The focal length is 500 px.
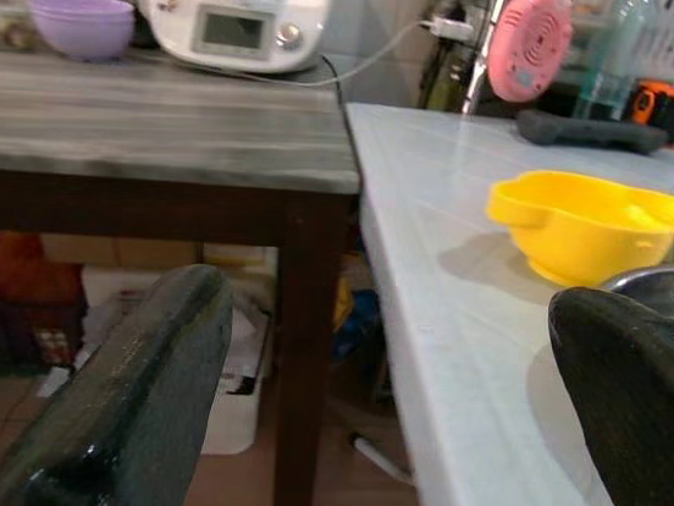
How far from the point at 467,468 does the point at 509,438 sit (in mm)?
26

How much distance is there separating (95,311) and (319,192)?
674 millimetres

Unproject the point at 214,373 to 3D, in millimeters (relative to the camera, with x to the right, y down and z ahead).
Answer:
(-23, 22, 92)

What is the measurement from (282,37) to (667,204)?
627mm

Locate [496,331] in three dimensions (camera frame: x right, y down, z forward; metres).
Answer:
(0.091, 0.045, 0.278)

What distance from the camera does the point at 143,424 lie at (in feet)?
0.205

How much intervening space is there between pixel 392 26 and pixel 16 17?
2.232ft

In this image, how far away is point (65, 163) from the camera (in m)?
0.445

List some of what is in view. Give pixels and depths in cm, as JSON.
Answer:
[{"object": "wooden side table", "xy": [149, 133], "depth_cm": 51.3}]

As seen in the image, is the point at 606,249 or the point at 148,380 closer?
the point at 148,380

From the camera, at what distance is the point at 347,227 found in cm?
51.1

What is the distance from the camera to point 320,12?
2.611 ft

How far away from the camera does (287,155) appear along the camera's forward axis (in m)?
0.502

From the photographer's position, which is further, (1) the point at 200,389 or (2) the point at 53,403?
(1) the point at 200,389

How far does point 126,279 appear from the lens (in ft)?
3.278

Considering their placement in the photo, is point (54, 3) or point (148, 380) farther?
point (54, 3)

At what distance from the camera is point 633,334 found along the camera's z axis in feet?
0.245

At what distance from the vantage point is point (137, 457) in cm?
6.2
